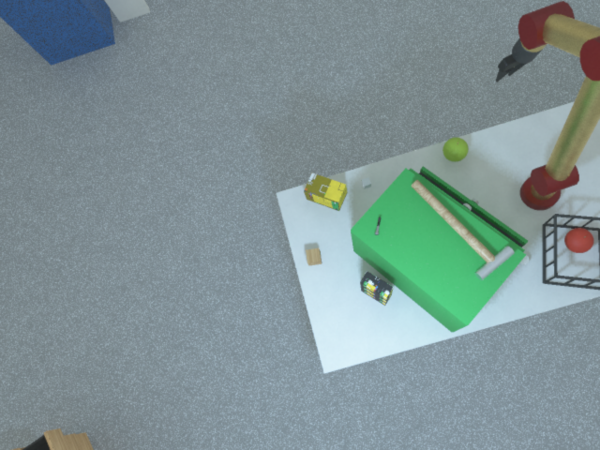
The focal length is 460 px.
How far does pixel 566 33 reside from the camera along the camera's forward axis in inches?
40.93

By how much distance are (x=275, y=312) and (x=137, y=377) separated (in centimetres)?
72.4

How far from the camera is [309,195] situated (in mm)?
1536

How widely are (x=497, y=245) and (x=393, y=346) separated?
438mm

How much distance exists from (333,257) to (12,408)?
6.037 feet

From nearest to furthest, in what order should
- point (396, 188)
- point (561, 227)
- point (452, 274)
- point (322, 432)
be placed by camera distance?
point (452, 274), point (396, 188), point (561, 227), point (322, 432)

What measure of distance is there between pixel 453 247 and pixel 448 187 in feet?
0.82

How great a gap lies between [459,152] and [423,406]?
111.7cm

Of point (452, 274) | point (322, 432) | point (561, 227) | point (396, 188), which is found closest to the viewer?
point (452, 274)

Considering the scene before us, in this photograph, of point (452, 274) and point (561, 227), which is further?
point (561, 227)

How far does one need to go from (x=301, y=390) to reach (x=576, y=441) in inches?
44.43

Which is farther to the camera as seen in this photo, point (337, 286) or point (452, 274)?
point (337, 286)

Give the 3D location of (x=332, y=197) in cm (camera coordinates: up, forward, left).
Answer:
(9.0, 150.2, -10.5)

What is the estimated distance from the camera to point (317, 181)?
60.09 inches

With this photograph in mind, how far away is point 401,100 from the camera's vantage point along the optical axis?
2422 mm

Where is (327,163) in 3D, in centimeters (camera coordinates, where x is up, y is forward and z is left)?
(31.6, 237.8, -14.2)

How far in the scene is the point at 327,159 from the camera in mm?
2384

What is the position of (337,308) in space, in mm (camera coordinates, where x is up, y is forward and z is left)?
(-267, 1470, -118)

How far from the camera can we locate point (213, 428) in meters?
2.07

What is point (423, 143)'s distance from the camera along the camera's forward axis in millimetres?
2332

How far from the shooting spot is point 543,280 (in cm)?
139.4

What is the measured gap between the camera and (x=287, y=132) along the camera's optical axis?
246.7cm
